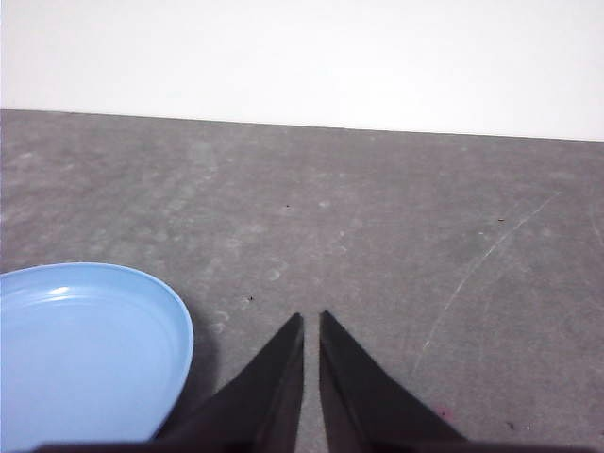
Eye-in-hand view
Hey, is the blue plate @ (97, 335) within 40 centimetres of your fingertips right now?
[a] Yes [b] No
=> a
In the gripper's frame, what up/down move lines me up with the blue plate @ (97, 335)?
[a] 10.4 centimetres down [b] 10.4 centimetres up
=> a
